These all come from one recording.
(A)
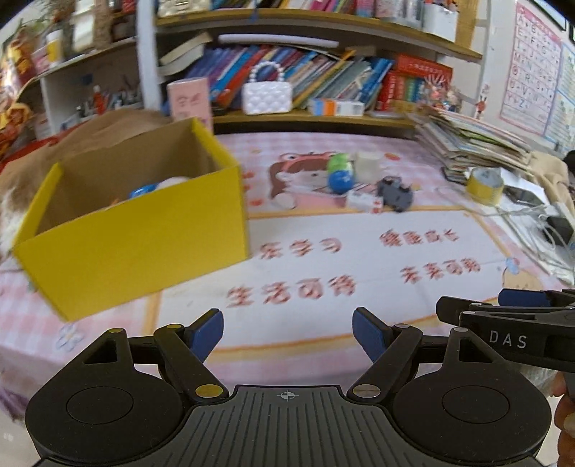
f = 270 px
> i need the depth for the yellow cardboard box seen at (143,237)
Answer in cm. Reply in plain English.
The range from the camera to the yellow cardboard box seen at (143,237) is 21.7 cm.
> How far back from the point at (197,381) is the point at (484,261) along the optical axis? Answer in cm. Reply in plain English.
Compared with the point at (197,381), the point at (484,261) is farther from the lens by 25.4 cm.
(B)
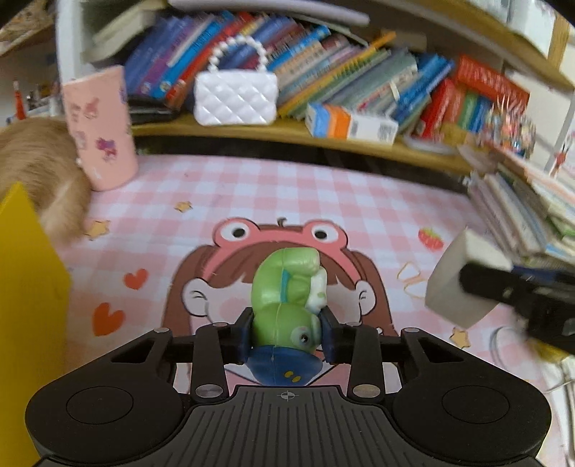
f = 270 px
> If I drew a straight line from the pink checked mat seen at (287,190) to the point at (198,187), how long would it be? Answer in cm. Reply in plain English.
The vector from the pink checked mat seen at (287,190) to the point at (198,187) has a length of 11.4 cm.
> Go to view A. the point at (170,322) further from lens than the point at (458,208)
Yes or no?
No
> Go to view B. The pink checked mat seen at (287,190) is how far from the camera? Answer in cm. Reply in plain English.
The pink checked mat seen at (287,190) appears at a camera distance of 33.9 cm.
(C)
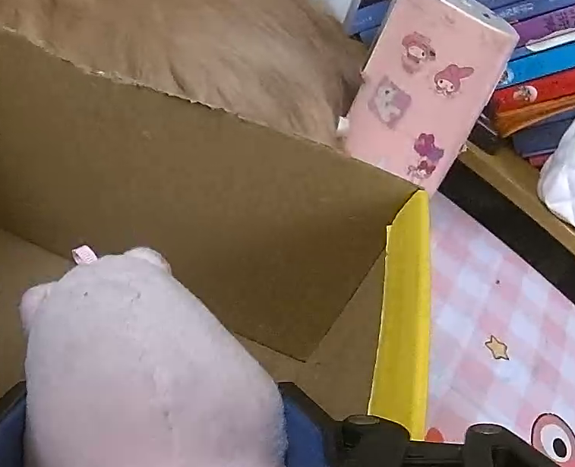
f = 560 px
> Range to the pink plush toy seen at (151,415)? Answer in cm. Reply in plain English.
The pink plush toy seen at (151,415) has a depth from the camera of 10.6 cm.
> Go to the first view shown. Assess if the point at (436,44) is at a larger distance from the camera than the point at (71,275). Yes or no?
Yes
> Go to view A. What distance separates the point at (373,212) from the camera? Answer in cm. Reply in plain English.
The distance between the lens and the point at (373,212) is 38.3 cm.
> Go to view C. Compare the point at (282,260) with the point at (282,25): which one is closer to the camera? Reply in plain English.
Between the point at (282,260) and the point at (282,25), the one closer to the camera is the point at (282,260).
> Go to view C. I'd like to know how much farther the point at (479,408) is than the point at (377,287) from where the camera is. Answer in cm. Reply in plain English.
The offset in depth of the point at (479,408) relative to the point at (377,287) is 10.1 cm.
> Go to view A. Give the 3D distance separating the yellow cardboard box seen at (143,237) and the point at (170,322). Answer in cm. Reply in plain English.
The 3D distance between the yellow cardboard box seen at (143,237) and the point at (170,322) comes to 8.7 cm.
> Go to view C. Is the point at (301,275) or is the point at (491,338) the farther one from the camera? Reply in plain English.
Measured from the camera, the farther of the point at (301,275) and the point at (491,338) is the point at (491,338).
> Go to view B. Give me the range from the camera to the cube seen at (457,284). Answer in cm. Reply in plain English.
The cube seen at (457,284) sits 13.0 cm from the camera.
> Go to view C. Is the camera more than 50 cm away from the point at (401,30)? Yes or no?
No
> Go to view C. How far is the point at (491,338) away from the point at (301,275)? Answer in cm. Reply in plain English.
The real-world distance between the point at (491,338) and the point at (301,275) is approximately 18.6 cm.
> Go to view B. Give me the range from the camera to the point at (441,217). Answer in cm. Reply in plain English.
The estimated depth of the point at (441,217) from the camera is 34.9 cm.
